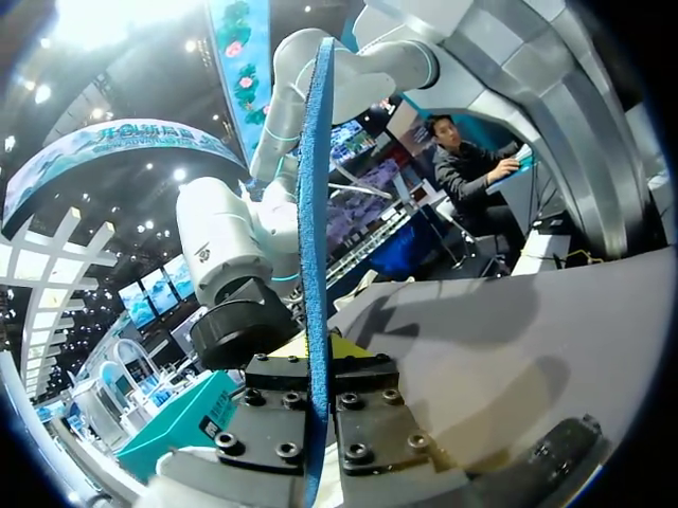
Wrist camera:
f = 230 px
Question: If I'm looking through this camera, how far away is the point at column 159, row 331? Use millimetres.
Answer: 4364 mm

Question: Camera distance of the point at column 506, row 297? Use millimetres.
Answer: 249 mm

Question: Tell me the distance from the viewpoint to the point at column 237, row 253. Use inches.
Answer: 8.2 in

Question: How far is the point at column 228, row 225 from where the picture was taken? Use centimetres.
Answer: 22.8 cm

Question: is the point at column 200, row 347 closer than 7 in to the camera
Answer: yes

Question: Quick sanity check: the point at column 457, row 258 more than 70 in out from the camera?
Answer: yes

